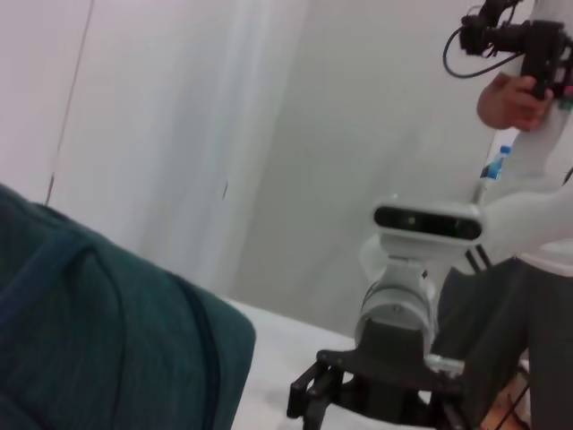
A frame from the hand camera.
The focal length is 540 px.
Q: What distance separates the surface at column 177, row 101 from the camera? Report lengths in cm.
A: About 99.3 centimeters.
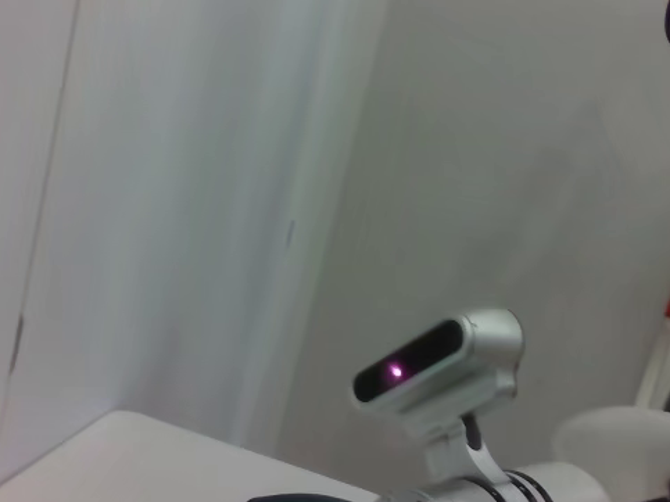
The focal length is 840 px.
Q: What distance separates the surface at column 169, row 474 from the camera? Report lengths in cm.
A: About 76.5 centimeters.
